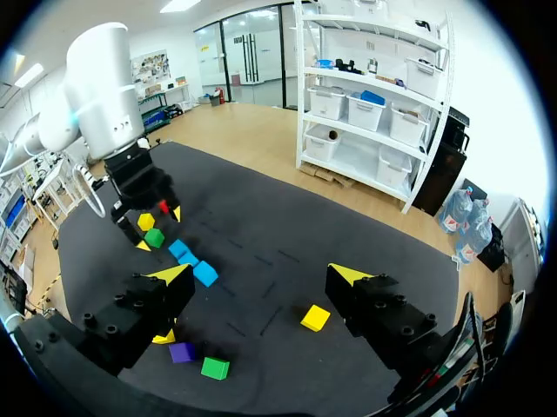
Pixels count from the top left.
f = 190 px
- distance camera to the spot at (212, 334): 22.6 cm.
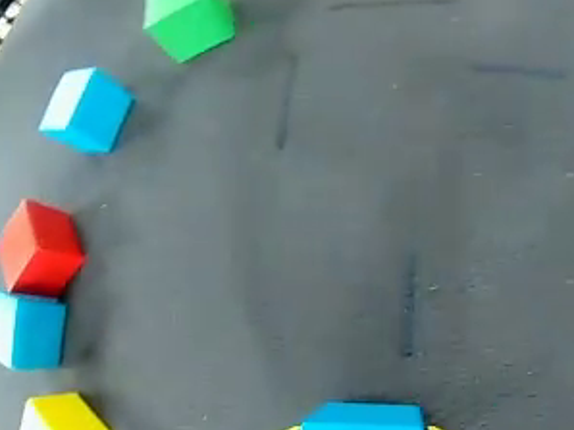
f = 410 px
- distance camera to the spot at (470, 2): 13.6 cm.
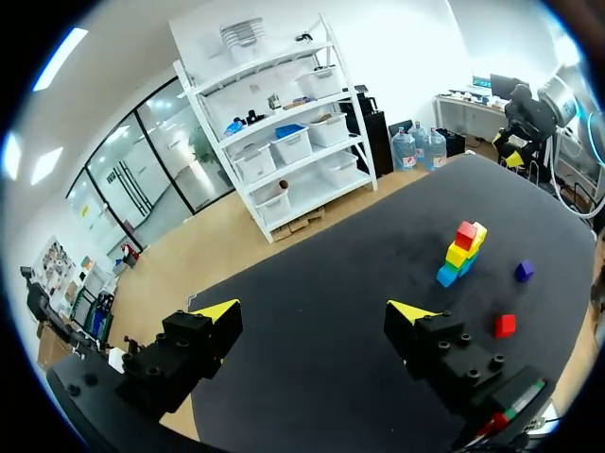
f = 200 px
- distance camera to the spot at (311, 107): 124.6 cm.
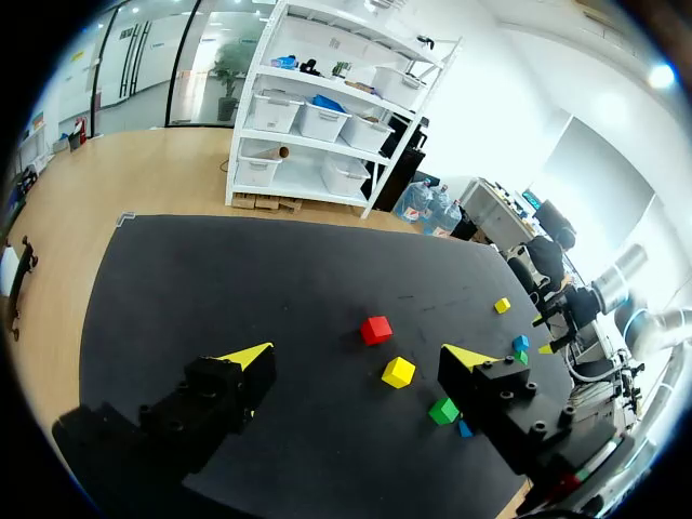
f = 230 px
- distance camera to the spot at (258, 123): 103.8 cm.
